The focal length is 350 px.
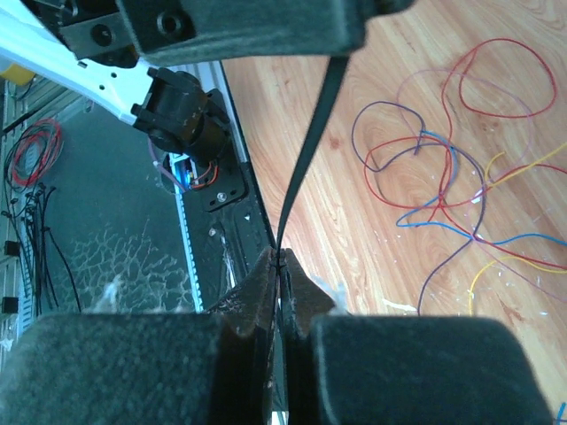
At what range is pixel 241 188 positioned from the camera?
47.7 centimetres

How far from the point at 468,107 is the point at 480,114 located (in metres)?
0.015

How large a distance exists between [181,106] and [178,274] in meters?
0.231

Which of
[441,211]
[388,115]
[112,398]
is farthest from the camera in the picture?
[388,115]

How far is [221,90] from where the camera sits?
55.3cm

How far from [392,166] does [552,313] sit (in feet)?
0.678

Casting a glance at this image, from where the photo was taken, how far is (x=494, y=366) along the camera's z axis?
3.6 centimetres

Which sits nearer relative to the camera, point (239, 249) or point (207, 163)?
point (239, 249)

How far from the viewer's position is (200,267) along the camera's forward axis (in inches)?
18.67

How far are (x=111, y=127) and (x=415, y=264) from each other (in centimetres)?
58.0

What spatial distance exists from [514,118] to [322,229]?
237 mm

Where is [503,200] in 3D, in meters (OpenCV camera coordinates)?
(0.225, -0.010, 0.344)

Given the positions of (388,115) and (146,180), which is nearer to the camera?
(388,115)

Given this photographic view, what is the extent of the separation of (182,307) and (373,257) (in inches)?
10.49

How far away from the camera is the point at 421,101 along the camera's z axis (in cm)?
40.8

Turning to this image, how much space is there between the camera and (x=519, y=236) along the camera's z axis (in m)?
0.330

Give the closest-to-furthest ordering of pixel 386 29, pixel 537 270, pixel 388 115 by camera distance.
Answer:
pixel 537 270 → pixel 388 115 → pixel 386 29

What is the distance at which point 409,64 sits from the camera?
1.402ft

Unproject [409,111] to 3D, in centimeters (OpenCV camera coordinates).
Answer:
(15.4, -11.9, 41.1)

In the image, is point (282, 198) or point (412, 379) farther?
point (282, 198)

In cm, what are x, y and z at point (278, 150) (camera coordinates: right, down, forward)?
(-0.3, -8.1, 47.3)

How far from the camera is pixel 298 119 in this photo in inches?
18.64

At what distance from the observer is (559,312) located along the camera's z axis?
0.303 metres
